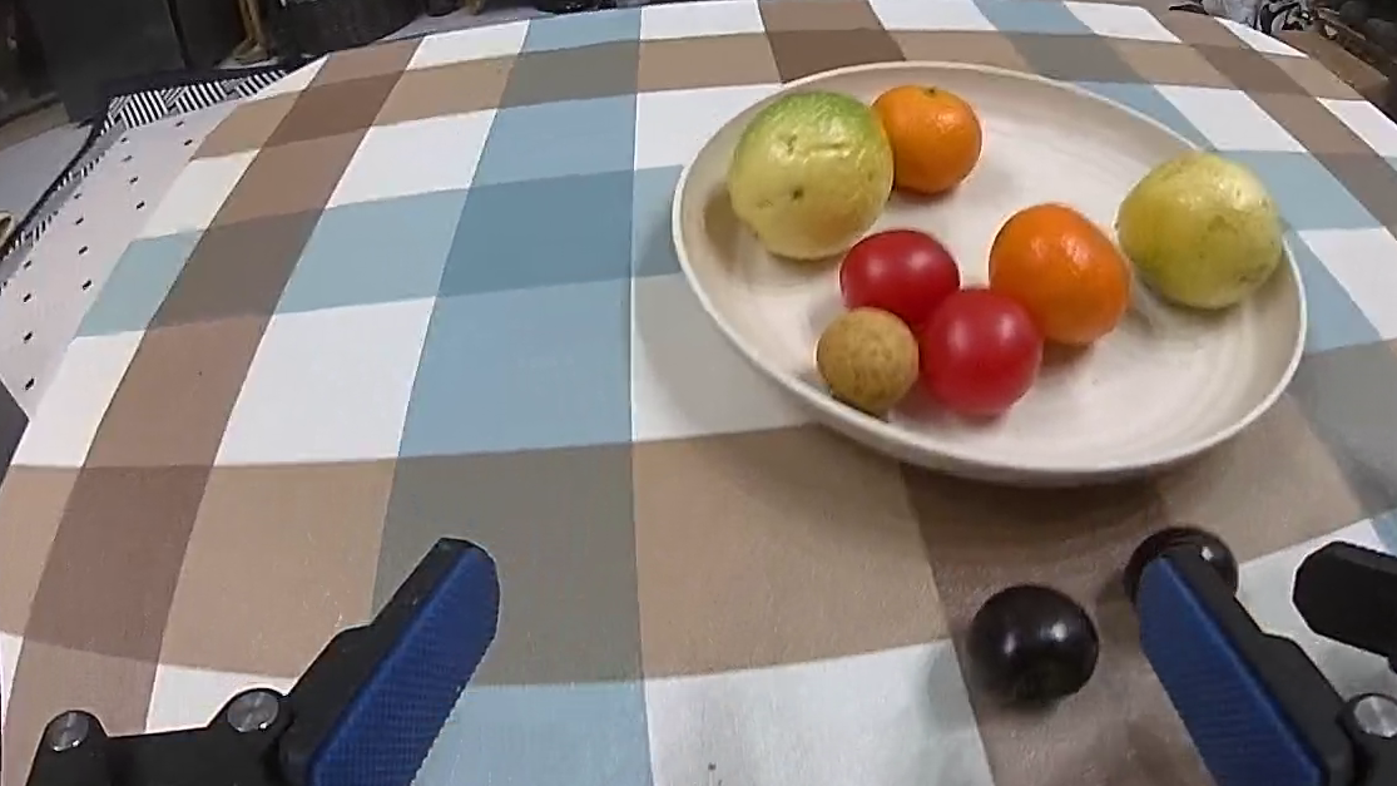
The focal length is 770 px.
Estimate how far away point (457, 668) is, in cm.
8.9
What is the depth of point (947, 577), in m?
0.155
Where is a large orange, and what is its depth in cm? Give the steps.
Position in the image: (1058, 266)
Edges: (1006, 221), (1117, 323)
Span in pixels = sqrt((1117 - 1006)^2 + (323 - 221)^2) = 151 px
Physical span ≈ 4.0 cm
Distance = focal length * physical span / span in pixels = 770 * 4.0 / 151 = 20.4 cm
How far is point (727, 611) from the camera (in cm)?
14.7
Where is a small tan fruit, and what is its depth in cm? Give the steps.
Position in the image: (870, 361)
Edges: (832, 322), (905, 395)
Span in pixels = sqrt((905 - 832)^2 + (395 - 322)^2) = 103 px
Physical span ≈ 2.4 cm
Distance = focal length * physical span / span in pixels = 770 * 2.4 / 103 = 17.9 cm
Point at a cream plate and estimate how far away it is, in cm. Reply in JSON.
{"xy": [1175, 379], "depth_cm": 20.0}
